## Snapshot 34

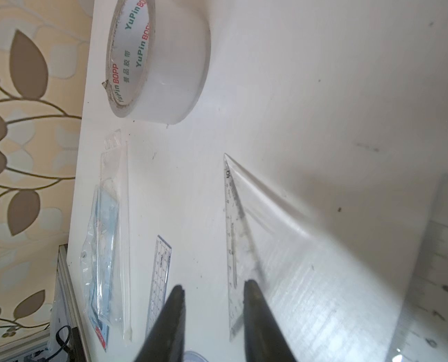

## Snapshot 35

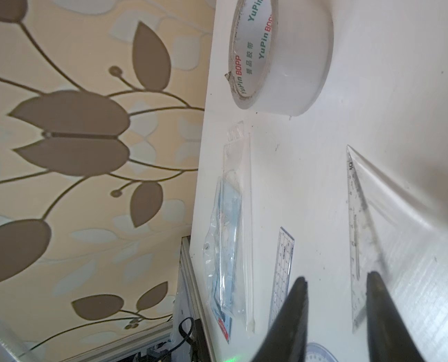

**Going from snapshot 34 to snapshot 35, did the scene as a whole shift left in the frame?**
No

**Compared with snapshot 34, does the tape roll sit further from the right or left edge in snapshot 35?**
Left

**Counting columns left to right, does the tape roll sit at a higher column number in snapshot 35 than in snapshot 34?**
Yes

